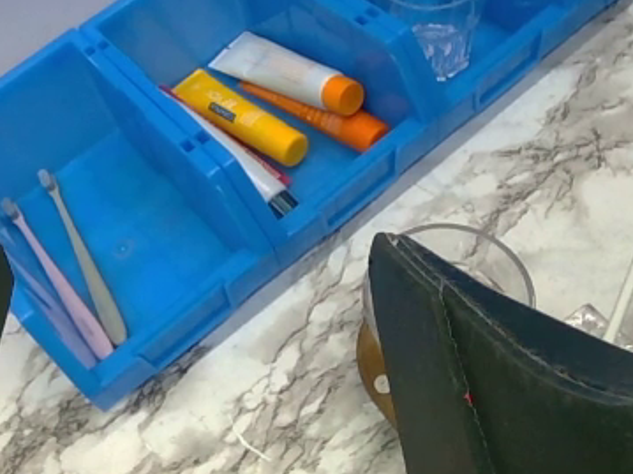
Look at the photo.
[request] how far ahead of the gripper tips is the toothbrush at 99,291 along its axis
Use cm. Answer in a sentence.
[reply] I'd say 18 centimetres.
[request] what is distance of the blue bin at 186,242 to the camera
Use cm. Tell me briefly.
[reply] 54 centimetres, roughly.
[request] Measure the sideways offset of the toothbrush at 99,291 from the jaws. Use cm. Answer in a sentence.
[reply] It's 8 centimetres left.
